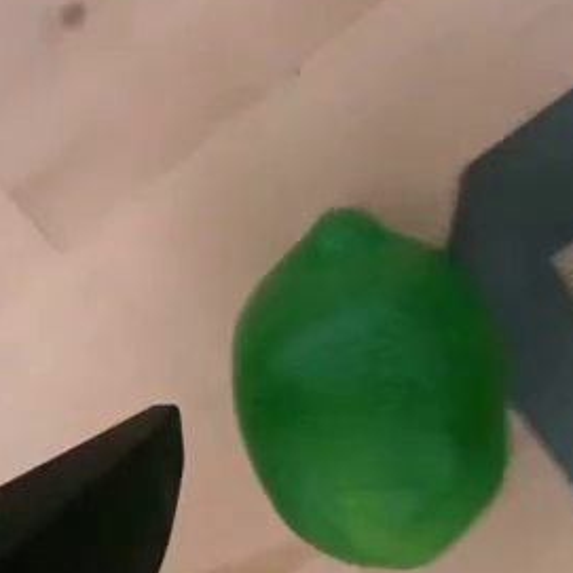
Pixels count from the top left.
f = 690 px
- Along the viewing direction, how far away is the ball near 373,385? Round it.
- 11 cm from the camera.
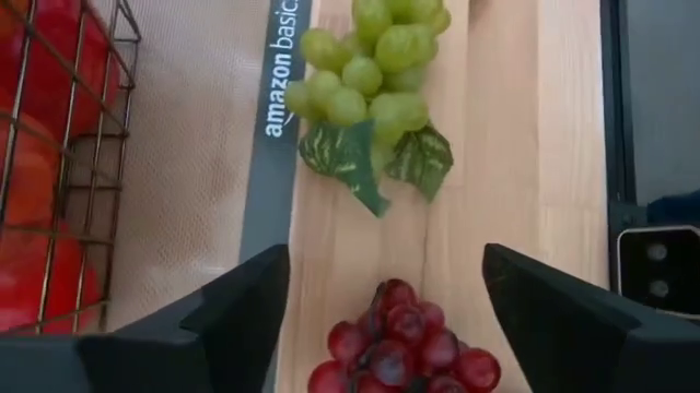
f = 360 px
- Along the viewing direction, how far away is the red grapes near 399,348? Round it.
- 15 cm from the camera.
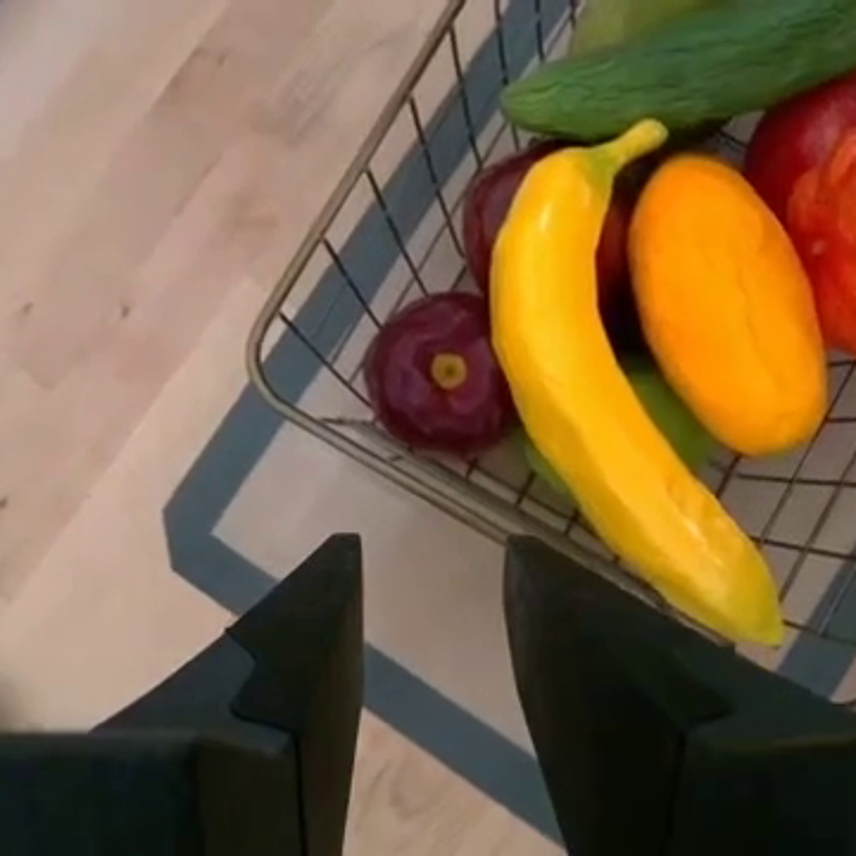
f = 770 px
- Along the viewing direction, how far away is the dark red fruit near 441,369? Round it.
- 28 cm from the camera.
